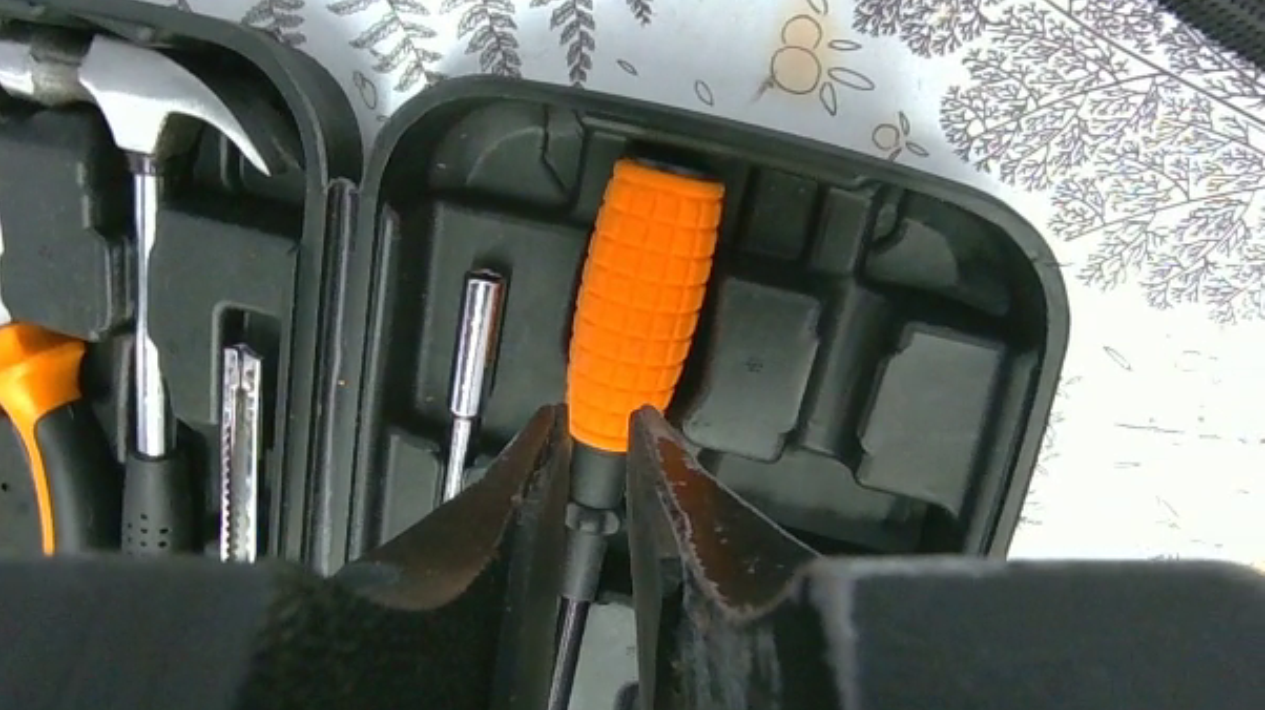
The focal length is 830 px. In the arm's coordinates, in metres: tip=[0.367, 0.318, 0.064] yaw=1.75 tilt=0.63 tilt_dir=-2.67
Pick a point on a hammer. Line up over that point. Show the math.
Hammer: pixel (146, 97)
Spot straight below the gripper: (620, 378)
Offset right in the picture ≈ -0.110 m
Offset up in the picture ≈ 0.056 m
Picture right, in the arm's axes = (cos(yaw), sin(yaw)) = (cos(1.75), sin(1.75)) = (-0.178, 0.984)
Picture up, in the arm's axes = (-sin(yaw), cos(yaw)) = (-0.984, -0.178)
Move = offset right × picture right + offset up × picture up = -0.110 × (-0.178, 0.984) + 0.056 × (-0.984, -0.178) = (-0.036, -0.118) m
Target = tip + move = (0.367, 0.318) + (-0.036, -0.118) = (0.331, 0.200) m
Length of the move = √((-0.036)² + (-0.118)²) = 0.123 m
Lined up before the move (within 0.02 m)? 0.123 ≥ 0.02, so no
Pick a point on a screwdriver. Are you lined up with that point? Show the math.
Screwdriver: pixel (656, 234)
Spot straight below the gripper: (620, 378)
Offset right in the picture ≈ 0.007 m
Offset up in the picture ≈ 0.030 m
Picture right, in the arm's axes = (cos(yaw), sin(yaw)) = (cos(1.75), sin(1.75)) = (-0.178, 0.984)
Picture up, in the arm's axes = (-sin(yaw), cos(yaw)) = (-0.984, -0.178)
Move = offset right × picture right + offset up × picture up = 0.007 × (-0.178, 0.984) + 0.030 × (-0.984, -0.178) = (-0.031, 0.002) m
Target = tip + move = (0.367, 0.318) + (-0.031, 0.002) = (0.336, 0.320) m
Length of the move = √((-0.031)² + 0.002²) = 0.031 m
Lined up (within 0.02 m)? 0.031 ≥ 0.02, so no
